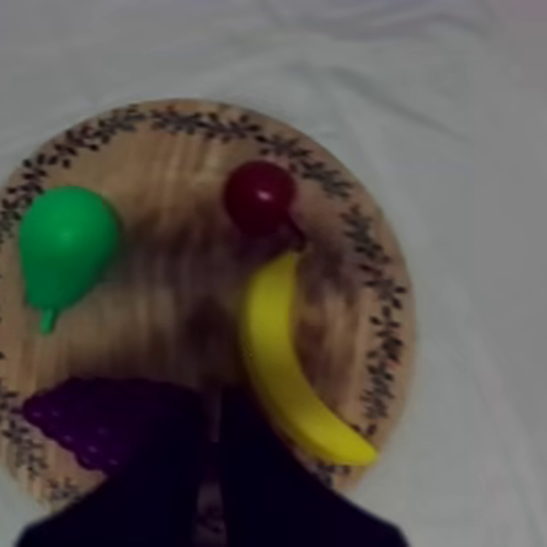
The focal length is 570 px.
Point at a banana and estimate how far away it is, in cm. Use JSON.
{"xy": [290, 371], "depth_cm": 32.9}
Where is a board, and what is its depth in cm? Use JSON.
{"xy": [165, 262], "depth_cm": 37.0}
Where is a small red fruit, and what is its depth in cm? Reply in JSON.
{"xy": [258, 194], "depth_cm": 34.3}
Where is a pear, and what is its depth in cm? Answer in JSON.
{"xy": [67, 240], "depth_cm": 31.5}
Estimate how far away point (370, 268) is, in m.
0.372
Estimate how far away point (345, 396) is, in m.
0.355
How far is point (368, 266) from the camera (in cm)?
37.2
